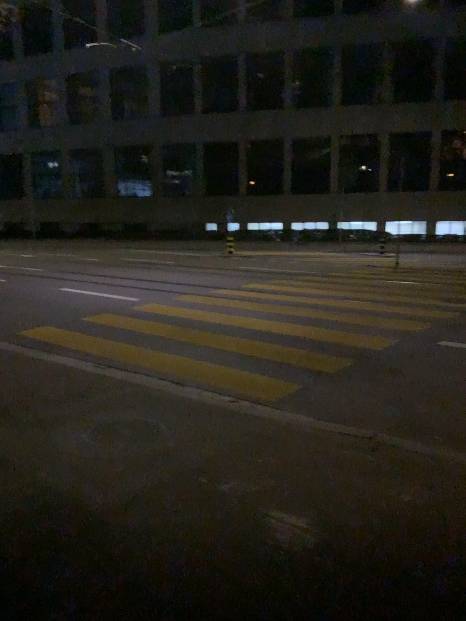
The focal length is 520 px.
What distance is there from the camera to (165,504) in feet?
9.25

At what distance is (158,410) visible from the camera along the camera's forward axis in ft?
14.5

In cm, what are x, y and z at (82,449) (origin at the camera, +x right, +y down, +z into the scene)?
(-103, 100, 357)

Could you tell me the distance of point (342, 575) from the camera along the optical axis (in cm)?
220

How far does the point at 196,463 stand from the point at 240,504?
591 mm

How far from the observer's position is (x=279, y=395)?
478cm

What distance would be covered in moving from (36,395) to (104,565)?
8.81 ft

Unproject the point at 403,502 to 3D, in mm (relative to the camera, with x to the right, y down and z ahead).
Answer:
(912, 1060, 2764)

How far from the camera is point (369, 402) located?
447 centimetres

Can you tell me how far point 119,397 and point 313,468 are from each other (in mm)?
2163

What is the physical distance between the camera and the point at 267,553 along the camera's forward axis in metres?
2.37

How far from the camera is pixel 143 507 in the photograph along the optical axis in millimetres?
2799

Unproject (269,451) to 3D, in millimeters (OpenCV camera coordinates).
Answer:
(252, 994, 3488)

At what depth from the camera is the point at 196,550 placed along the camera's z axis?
7.88ft

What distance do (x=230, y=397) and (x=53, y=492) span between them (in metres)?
2.07

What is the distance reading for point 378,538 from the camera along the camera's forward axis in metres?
2.45
